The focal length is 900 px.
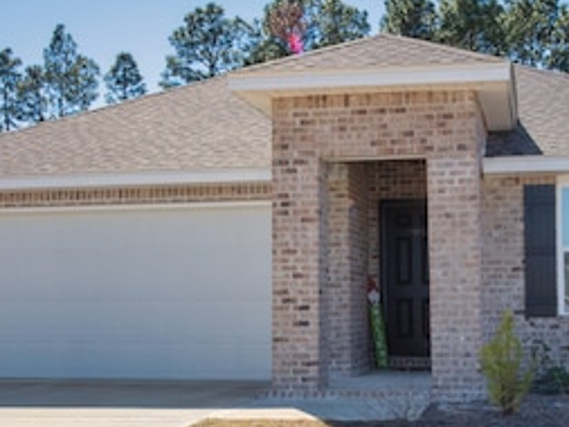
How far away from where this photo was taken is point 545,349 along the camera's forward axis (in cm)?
1051

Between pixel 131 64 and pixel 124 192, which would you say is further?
pixel 131 64

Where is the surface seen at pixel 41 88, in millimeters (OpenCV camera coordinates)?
(-13886, -7054, 54851)

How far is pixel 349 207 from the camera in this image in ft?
37.4

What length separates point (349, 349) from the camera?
36.5ft

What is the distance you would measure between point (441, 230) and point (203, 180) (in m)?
3.78

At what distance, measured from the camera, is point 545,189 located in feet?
35.2

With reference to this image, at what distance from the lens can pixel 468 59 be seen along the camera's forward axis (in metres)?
9.33

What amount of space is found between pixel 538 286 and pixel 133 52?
46.2m

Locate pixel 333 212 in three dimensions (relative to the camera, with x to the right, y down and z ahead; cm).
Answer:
(64, -1, 1143)

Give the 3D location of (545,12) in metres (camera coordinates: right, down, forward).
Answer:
(11.34, -8.69, 39.17)

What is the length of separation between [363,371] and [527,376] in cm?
364

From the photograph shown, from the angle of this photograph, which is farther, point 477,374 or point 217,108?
point 217,108

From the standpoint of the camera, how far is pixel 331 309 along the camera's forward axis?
36.7 ft

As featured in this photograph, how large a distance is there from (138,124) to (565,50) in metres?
28.8

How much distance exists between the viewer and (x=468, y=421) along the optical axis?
7601mm

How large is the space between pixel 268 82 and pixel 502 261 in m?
3.66

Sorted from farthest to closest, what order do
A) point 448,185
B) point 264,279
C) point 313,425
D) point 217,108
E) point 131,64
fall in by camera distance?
point 131,64 > point 217,108 > point 264,279 > point 448,185 > point 313,425

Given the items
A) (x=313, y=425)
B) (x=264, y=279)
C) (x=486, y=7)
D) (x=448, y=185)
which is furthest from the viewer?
(x=486, y=7)

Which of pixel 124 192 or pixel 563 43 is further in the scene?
pixel 563 43

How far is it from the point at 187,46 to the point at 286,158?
40250mm

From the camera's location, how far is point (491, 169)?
35.0 feet

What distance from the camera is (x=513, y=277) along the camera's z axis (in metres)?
10.8
